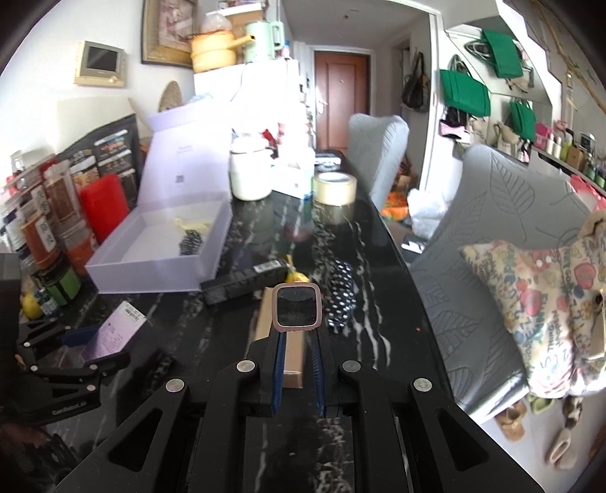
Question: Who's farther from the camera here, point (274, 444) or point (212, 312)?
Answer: point (212, 312)

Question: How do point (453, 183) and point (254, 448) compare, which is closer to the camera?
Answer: point (254, 448)

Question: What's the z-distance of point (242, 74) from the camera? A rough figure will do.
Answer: 0.80 m

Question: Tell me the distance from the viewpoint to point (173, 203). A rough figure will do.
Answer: 0.44 m

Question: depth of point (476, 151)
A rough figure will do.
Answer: 0.34 m

